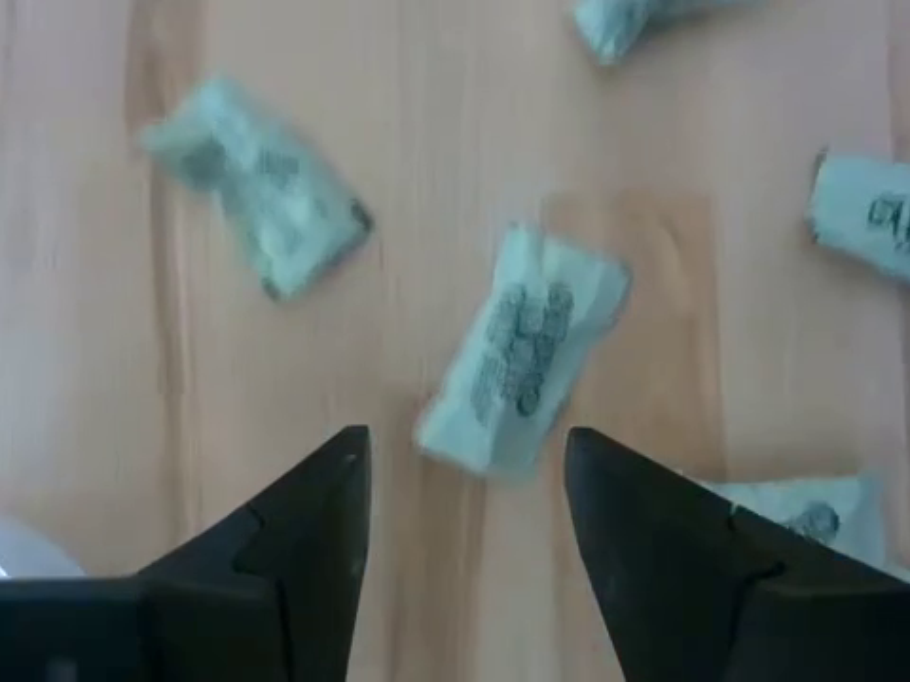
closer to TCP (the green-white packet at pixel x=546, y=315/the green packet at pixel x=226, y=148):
green-white packet
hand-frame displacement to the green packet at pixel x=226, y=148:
5.9 cm left / 4.9 cm up / 7.0 cm forward
